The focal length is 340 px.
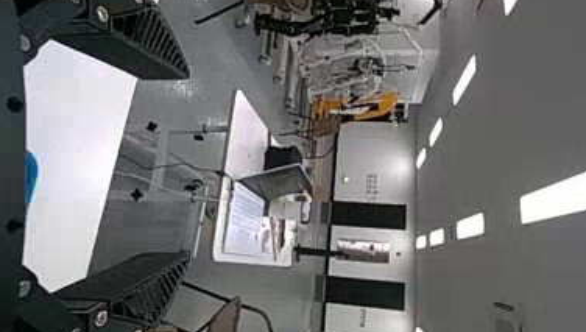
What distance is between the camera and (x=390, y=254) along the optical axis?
838.5cm

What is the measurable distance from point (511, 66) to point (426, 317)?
530.3 centimetres

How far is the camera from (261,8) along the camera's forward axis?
348.6 cm

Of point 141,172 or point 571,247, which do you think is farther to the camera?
point 571,247

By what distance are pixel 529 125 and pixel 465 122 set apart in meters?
2.09

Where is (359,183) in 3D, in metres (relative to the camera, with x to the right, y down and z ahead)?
(1.772, 0.458, 8.985)

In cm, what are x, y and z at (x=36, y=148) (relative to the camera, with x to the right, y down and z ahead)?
(-31.4, -2.1, 42.6)

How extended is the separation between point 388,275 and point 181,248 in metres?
7.17

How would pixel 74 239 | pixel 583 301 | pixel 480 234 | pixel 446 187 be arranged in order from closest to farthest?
pixel 74 239 → pixel 583 301 → pixel 480 234 → pixel 446 187

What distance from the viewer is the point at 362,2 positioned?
2903 mm

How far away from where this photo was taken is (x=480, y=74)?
465.9 centimetres

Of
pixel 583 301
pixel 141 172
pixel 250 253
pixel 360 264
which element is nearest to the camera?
pixel 250 253

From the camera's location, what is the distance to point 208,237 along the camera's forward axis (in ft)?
8.47

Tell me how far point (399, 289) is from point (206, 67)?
751.4cm

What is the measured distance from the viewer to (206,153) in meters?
2.48

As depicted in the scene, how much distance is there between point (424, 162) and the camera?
322.59 inches

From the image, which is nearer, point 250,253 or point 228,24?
point 250,253

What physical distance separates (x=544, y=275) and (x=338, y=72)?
3693mm

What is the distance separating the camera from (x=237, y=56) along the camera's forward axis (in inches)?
117.53

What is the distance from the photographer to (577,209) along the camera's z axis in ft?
7.90

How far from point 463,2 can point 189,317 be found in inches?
238.05

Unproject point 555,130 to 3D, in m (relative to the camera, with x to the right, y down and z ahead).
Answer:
(2.285, -0.312, 2.814)

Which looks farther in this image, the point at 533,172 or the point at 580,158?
the point at 533,172
